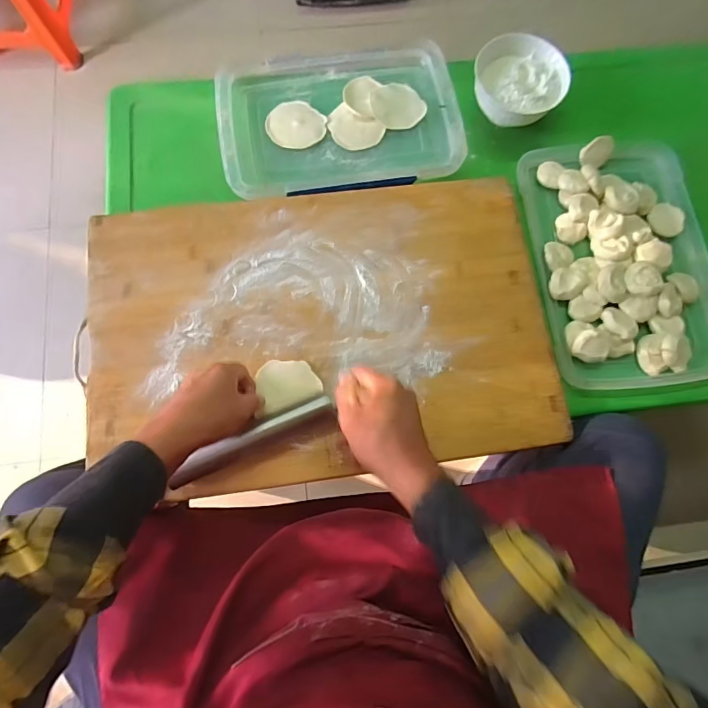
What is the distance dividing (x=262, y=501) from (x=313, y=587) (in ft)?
1.32

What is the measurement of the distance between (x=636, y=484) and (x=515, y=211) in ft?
1.26

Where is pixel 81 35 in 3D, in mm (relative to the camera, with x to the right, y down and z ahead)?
(-771, -900, 1254)

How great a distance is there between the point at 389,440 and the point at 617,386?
38.8cm

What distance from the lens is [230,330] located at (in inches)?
22.53

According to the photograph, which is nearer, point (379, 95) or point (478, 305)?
point (478, 305)

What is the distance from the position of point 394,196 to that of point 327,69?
0.26 m

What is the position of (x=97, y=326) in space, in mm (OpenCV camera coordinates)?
(-326, -35, 563)

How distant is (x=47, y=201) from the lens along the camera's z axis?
114.2cm

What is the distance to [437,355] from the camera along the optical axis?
57.8cm

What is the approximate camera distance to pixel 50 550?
303mm

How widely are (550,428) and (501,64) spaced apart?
533mm

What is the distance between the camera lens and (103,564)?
0.33 metres

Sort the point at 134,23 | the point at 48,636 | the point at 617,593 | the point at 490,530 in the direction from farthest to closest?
the point at 134,23
the point at 617,593
the point at 490,530
the point at 48,636

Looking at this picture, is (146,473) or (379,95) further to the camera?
(379,95)

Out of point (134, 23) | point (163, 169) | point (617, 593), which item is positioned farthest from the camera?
point (134, 23)

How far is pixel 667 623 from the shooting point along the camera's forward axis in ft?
1.84

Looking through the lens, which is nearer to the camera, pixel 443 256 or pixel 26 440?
pixel 443 256

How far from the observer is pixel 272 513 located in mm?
602

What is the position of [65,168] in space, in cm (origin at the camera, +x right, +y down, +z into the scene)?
(-77.1, -49.6, 118.8)

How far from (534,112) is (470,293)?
0.920 ft

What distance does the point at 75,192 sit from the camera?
1.19m

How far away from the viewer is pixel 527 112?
629 mm
